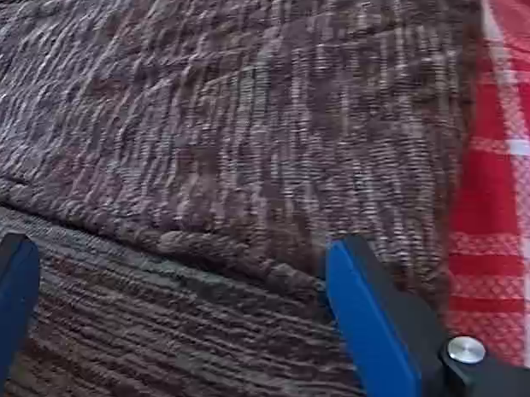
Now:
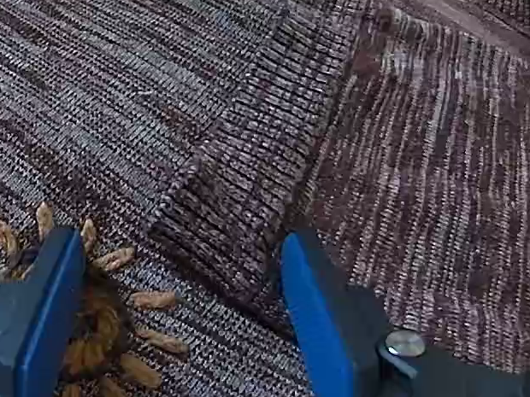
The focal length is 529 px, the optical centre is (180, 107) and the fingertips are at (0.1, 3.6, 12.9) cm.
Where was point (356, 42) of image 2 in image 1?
[10, 34]
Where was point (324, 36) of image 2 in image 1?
out of view
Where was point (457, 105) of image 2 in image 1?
[69, 37]
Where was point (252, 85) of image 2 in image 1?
out of view
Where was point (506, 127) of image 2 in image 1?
[106, 31]
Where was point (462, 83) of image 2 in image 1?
[81, 21]
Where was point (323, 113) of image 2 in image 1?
out of view
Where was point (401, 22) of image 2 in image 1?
[48, 7]
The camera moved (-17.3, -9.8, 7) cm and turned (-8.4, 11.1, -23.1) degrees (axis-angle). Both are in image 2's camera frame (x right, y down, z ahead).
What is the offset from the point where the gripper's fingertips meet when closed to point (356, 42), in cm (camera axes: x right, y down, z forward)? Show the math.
Same point in image 1: (10, 34)
Lens distortion: small
Corrected for the turn = (10, 34) rotated by (8.4, -11.1, 23.1) degrees = (-54, -147)
Parallax in x = -54 − 356 = -410 px
Pixels from centre = -54 − 180 = -234 px
Depth = (focal length × move right − pixels from centre × move ahead) / parallax = (529 × (-17.3) − (-234) × 7) / (-410) = (-9151.7 − (-1638)) / (-410) = -7513.7 / (-410) = 18.3 cm
Right of the camera ≈ 6.4 cm
Down from the camera ≈ -2.4 cm
From the fingertips = (right, down, depth) − fingertips = (6.4, -2.4, 18.3) − (0.1, 3.6, 12.9) = (6.3, -6.0, 5.4) cm
Is that point where the fingertips would close? no
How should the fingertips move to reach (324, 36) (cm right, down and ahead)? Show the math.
Same point in image 1: out of view, so can't triangulate
Estimated depth ≈ 17.6 cm
Right of the camera ≈ 4.9 cm
Down from the camera ≈ -2.5 cm
From the fingertips = (right, down, depth) − fingertips = (4.9, -2.5, 17.6) − (0.1, 3.6, 12.9) = (4.8, -6.1, 4.7) cm
Is that point where the fingertips would close? no
